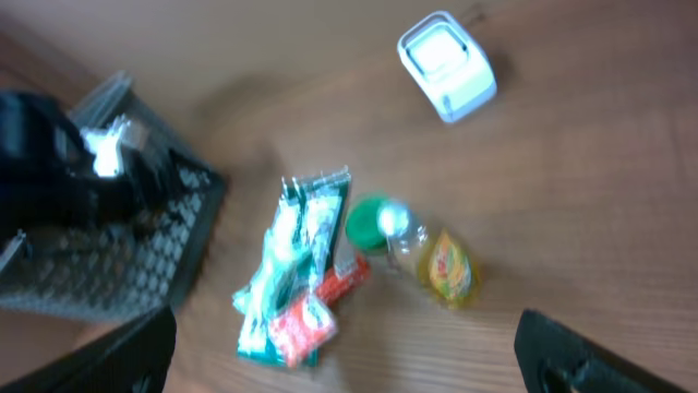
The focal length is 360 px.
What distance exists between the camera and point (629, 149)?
366mm

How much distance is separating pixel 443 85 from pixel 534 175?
174 mm

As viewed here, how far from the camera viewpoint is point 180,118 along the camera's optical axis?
103.3 centimetres

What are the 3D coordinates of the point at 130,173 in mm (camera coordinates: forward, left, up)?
(379, 232, 25)

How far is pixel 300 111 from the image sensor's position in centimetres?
79.2

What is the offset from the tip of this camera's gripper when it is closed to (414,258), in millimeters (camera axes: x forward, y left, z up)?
(214, -61, -19)

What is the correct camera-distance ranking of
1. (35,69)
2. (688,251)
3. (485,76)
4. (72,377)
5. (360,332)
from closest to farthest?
(72,377), (688,251), (360,332), (485,76), (35,69)

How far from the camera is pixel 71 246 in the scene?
1.648 feet

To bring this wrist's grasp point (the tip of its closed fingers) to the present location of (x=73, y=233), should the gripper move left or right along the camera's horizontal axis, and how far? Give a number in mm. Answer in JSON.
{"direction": "left", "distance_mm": 265}

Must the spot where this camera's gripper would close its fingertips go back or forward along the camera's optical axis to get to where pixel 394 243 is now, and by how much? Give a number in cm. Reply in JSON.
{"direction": "forward", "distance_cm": 19.6}

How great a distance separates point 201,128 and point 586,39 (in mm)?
954

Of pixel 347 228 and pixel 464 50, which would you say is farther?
pixel 464 50

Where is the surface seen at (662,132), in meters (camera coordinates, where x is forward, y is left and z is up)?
(0.357, -0.324, 0.065)

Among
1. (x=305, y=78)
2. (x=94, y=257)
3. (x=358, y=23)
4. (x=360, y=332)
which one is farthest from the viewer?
(x=305, y=78)

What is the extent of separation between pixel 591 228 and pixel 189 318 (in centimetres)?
62.4

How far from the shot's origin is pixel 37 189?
31.0 cm

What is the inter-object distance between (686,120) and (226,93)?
871mm

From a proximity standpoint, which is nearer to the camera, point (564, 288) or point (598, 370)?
point (598, 370)

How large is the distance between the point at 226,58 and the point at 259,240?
44.5 centimetres

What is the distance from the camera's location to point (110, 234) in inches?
15.01

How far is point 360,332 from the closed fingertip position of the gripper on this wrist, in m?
0.361

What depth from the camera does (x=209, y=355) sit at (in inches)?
21.75

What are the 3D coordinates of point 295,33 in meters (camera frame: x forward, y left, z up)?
(0.716, 0.103, 0.330)

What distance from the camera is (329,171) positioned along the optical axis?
0.623m

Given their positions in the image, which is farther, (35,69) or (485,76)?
(35,69)

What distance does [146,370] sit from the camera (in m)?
0.082

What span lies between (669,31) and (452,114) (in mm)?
256
